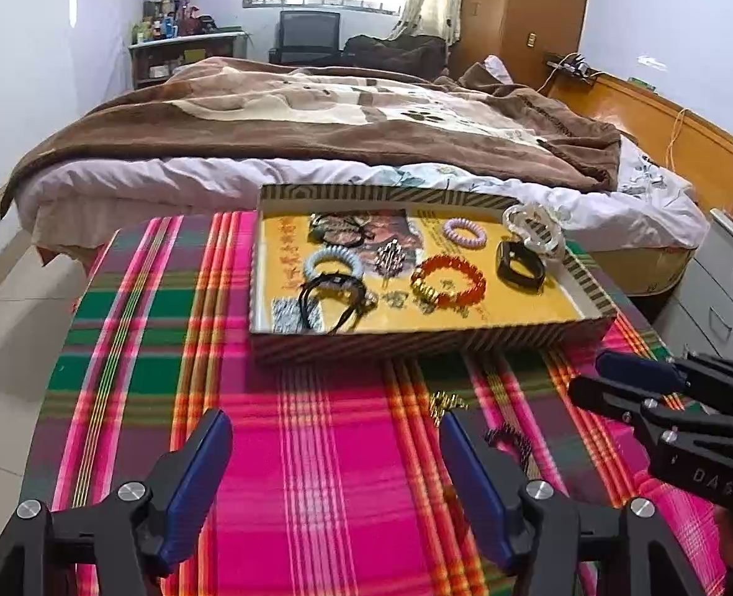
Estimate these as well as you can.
**Question:** Pixel 584,90: how much farther than pixel 462,118 (mm)? A rough figure will do.
**Answer:** 409

**Question:** For pixel 183,38 and pixel 182,415, how much farther from the camera is the first (mm)? A rough figure will do.
**Answer:** 1571

**Question:** Give the 3D distance separating pixel 113,366 and pixel 584,90. Use mm. A rough figure will do.
**Answer:** 2332

**Question:** what depth is pixel 223,161 at
Use mm. A rough figure will do.
**Answer:** 632

**Question:** Please report the distance between the lens and pixel 113,366. Use mm. A rough figure will do.
**Answer:** 232

**Question:** I'd like the distance from the camera to pixel 547,176. Use mm. A rough figure will do.
**Answer:** 877

